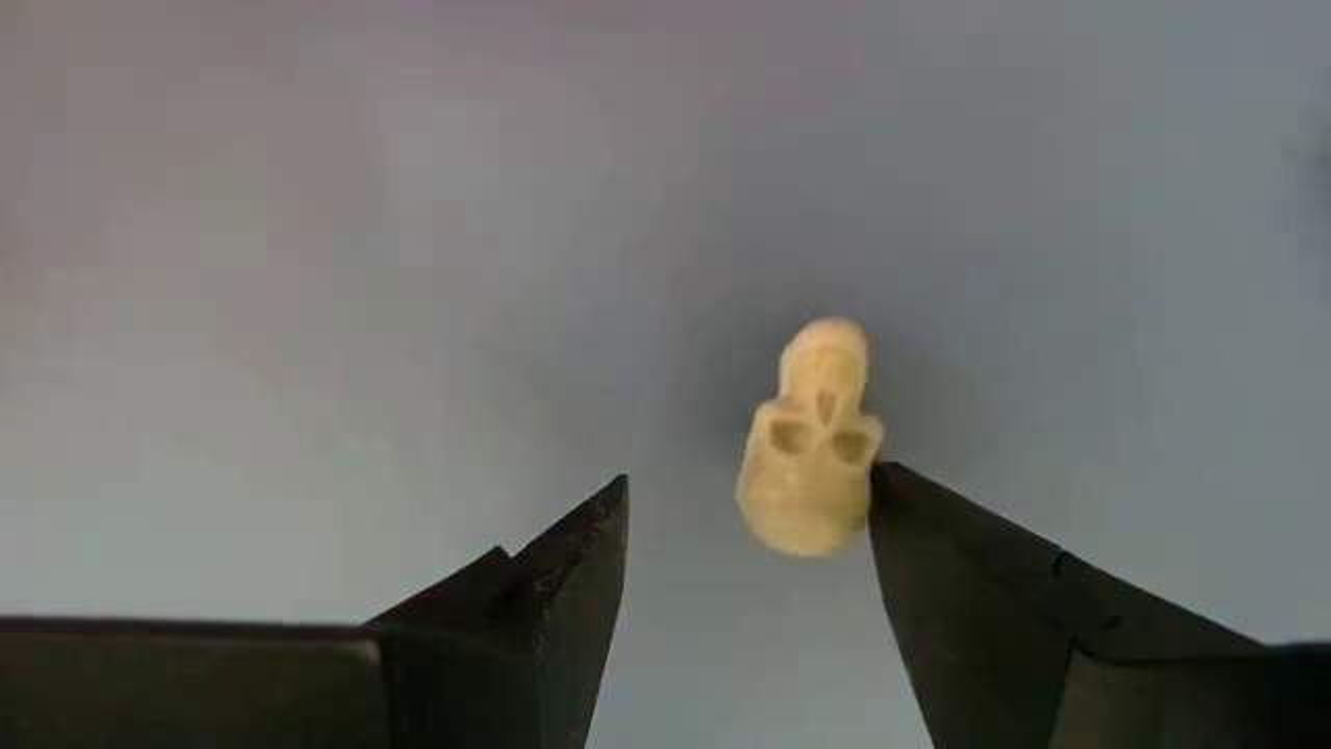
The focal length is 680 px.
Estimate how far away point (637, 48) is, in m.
0.095
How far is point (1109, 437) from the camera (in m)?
0.110
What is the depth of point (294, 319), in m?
0.117
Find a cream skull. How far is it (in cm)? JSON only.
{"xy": [801, 489], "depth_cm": 10.0}
